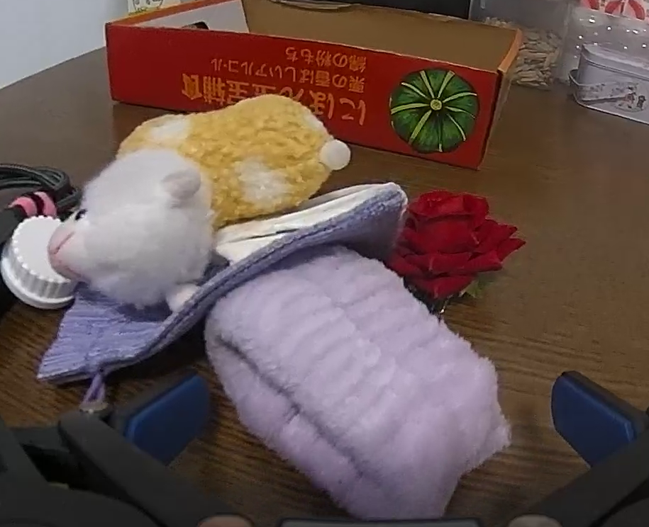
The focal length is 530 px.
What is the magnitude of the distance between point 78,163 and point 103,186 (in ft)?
0.567

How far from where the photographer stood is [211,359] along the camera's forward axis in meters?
0.177

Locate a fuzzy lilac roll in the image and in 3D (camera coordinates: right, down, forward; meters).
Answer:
[359, 378], at (0.009, 0.031, 0.138)

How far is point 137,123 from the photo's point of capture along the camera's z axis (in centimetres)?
39.1

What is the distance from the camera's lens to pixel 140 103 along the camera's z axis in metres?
0.419

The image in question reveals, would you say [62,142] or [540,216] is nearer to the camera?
[540,216]

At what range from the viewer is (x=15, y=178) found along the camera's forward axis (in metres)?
0.275

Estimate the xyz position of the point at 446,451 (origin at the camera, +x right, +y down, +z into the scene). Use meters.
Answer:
(0.030, 0.048, 0.125)

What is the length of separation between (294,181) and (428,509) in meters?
0.147

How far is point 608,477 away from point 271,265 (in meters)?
0.119

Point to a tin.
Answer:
[622, 88]

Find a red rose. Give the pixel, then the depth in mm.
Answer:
[452, 236], 216 mm

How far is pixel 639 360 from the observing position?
19.6cm

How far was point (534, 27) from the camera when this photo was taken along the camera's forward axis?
510mm

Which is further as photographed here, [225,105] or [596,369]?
[225,105]

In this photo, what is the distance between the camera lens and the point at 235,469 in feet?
0.508

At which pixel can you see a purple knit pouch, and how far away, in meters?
[132,329], 0.186 meters

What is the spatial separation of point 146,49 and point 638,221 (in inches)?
15.29

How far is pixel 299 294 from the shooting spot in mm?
155

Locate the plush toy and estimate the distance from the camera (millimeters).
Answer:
[196,194], 184 millimeters

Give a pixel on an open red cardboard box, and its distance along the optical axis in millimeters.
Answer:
(310, 81), 347 millimeters

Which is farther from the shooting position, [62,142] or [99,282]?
[62,142]

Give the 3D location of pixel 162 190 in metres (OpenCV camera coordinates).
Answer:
(-0.056, -0.025, 0.175)
